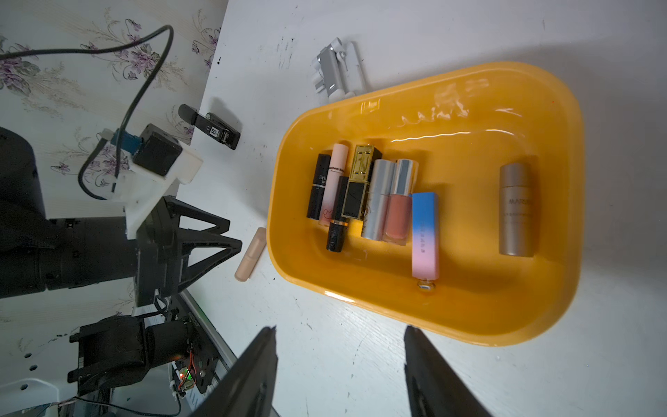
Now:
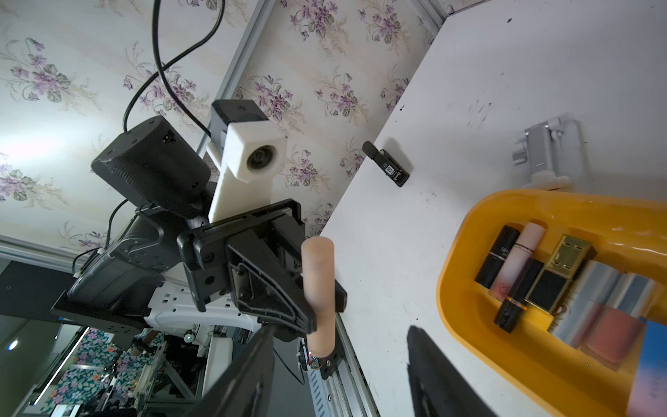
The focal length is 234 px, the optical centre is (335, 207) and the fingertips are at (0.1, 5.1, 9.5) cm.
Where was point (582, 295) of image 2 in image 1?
[375, 192]
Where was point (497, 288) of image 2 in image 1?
[323, 215]
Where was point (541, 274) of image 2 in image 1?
[348, 187]
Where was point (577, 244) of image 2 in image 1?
[366, 150]
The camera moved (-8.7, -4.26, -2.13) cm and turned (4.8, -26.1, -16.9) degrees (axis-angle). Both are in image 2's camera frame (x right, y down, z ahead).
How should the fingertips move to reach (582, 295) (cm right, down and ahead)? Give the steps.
Match in image 1: (375, 192)
Lens distortion: small
Corrected for the turn = (375, 192) rotated by (-4.8, 26.1, 16.9) degrees = (502, 244)
Parallax in x = 502 - 582 = -80 px
Pixels from centre = 502 - 335 = 167 px
Depth = (focal length * move right - pixels from centre * move ahead) / parallax = (234 * (-8.7) - 167 * (-2.13)) / (-80) = (-2035.8 - (-355.71)) / (-80) = -1680.09 / (-80) = 21.0 cm
Right of the camera ~ 22.3 cm
Down from the camera ~ 7.4 cm
Offset = (right, down, depth) - fingertips = (22.3, 7.4, 21.0) - (0.1, 5.1, 9.5) = (22.2, 2.3, 11.5) cm
Would closing now pinch that exact spot? no
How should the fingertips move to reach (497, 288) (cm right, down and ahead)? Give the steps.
Match in image 1: (323, 215)
Lens distortion: small
Corrected for the turn = (323, 215) rotated by (-4.8, 26.1, 16.9) degrees = (429, 249)
Parallax in x = 429 - 497 = -68 px
Pixels from centre = 429 - 335 = 94 px
Depth = (focal length * move right - pixels from centre * move ahead) / parallax = (234 * (-8.7) - 94 * (-2.13)) / (-68) = (-2035.8 - (-200.22)) / (-68) = -1835.58 / (-68) = 27.0 cm
Right of the camera ~ 18.7 cm
Down from the camera ~ 8.8 cm
Offset = (right, down, depth) - fingertips = (18.7, 8.8, 27.0) - (0.1, 5.1, 9.5) = (18.6, 3.7, 17.5) cm
Would closing now pinch that exact spot? no
